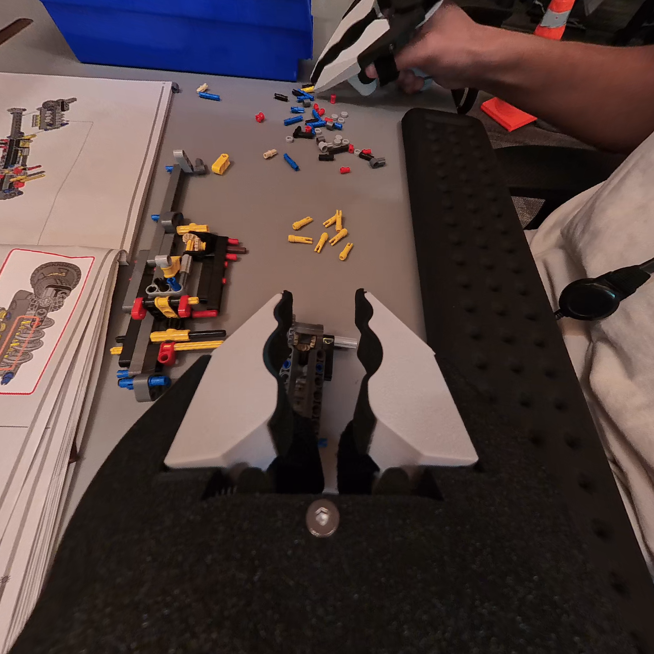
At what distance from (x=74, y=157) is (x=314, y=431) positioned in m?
0.329

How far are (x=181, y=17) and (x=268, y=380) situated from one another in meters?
0.441

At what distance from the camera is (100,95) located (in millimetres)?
303

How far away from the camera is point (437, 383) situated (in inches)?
3.30

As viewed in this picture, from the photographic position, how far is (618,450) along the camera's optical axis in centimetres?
19.3

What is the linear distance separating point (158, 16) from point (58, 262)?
1.026 feet

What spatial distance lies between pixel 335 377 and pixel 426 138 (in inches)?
11.13

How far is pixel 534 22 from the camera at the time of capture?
8.176ft

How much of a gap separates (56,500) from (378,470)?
170mm

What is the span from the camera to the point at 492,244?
0.231 metres

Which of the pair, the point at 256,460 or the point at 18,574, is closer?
the point at 256,460

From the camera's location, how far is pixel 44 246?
0.196 meters

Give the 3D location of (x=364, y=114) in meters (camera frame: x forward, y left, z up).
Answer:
(0.346, -0.047, 0.268)

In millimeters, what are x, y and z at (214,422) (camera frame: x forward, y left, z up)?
(71, 29, -25)

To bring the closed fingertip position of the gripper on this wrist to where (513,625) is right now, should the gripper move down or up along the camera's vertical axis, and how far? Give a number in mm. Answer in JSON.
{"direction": "down", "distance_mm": 56}

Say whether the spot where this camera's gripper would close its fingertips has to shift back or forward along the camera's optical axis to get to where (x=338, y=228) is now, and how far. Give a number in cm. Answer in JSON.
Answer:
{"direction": "forward", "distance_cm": 9.2}

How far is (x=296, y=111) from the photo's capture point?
0.329 meters

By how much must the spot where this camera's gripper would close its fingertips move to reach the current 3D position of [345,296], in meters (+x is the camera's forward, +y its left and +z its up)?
(0.066, -0.015, 0.010)

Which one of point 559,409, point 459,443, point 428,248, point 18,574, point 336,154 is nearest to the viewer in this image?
point 459,443

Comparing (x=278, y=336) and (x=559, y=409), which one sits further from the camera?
(x=559, y=409)

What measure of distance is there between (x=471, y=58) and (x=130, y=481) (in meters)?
0.472

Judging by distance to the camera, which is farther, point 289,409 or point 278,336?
point 278,336

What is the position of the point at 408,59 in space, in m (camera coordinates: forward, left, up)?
(0.309, -0.092, 0.301)

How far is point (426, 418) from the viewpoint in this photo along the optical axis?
2.86 inches

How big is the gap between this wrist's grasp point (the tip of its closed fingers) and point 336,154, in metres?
0.230

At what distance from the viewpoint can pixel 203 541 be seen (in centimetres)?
4.7

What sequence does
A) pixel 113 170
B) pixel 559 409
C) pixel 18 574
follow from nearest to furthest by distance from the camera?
1. pixel 18 574
2. pixel 559 409
3. pixel 113 170
